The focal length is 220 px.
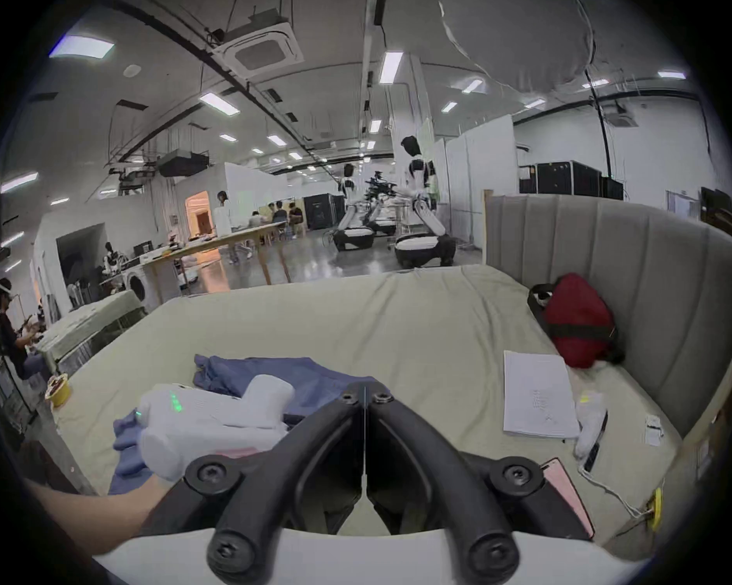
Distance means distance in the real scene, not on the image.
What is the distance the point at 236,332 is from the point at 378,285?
1.955ft

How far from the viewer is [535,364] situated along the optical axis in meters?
0.368

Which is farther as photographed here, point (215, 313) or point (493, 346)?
point (215, 313)

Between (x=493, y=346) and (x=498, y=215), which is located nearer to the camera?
(x=493, y=346)

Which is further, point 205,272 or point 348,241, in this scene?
point 205,272

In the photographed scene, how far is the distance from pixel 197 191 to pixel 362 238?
21.063ft

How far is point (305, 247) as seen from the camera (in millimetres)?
5077

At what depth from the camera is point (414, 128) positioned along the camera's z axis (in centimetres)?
465.4

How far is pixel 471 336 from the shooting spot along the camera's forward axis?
514 millimetres

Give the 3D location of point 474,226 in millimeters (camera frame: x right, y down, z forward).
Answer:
(1626, -980, 2955)

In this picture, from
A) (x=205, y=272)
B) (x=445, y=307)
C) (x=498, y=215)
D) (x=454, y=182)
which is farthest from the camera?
(x=205, y=272)

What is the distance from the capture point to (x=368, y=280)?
1010 mm

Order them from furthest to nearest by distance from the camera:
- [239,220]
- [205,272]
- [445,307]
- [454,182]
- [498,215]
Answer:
1. [239,220]
2. [205,272]
3. [454,182]
4. [498,215]
5. [445,307]

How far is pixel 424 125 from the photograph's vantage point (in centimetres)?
288.7

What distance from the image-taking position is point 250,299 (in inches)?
38.43

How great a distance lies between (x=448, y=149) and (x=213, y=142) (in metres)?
8.352

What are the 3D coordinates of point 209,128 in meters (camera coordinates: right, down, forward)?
(-5.948, -6.207, 5.375)

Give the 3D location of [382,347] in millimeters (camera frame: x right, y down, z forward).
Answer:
(40, 136, 531)

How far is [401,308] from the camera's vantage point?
714mm

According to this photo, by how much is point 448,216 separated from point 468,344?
388.8cm

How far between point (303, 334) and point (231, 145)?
367.87 inches

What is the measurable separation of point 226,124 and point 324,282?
8.999 metres

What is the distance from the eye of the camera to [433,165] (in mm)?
2165
